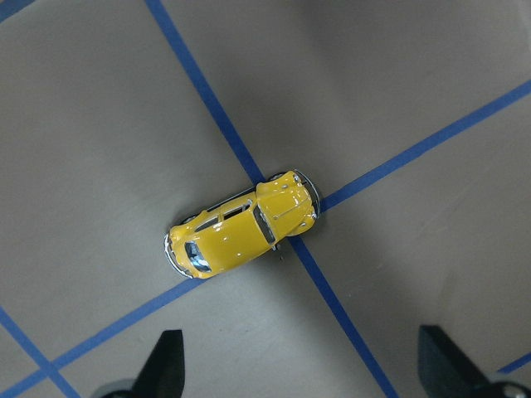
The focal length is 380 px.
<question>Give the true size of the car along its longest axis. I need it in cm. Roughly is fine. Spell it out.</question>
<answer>Thirteen centimetres</answer>
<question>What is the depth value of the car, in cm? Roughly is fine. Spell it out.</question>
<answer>Twenty-eight centimetres</answer>
